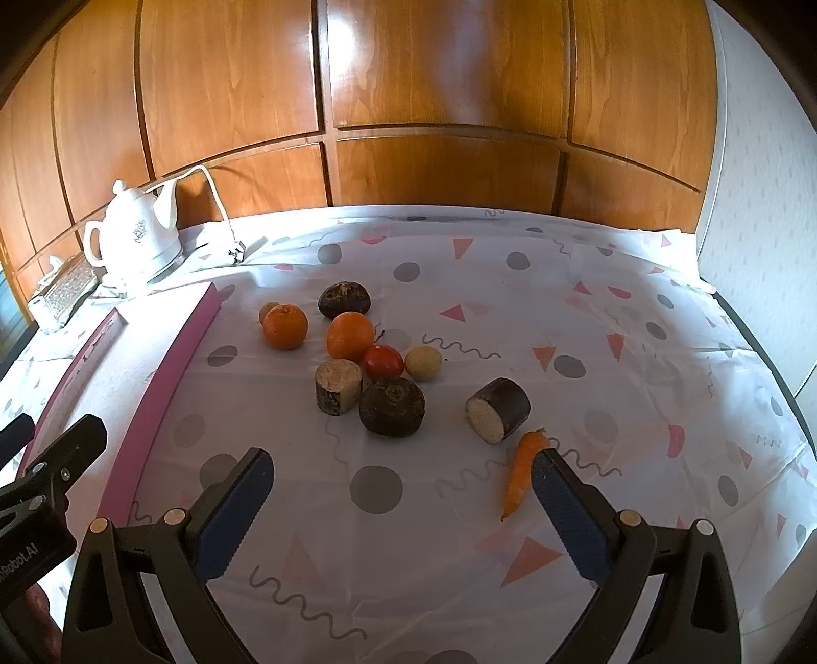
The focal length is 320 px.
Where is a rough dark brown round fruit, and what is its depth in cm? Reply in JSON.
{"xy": [392, 404], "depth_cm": 19.3}
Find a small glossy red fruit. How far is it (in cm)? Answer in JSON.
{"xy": [381, 360], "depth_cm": 22.4}
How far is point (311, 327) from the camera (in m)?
0.284
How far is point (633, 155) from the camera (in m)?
0.357
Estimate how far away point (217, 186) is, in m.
0.439
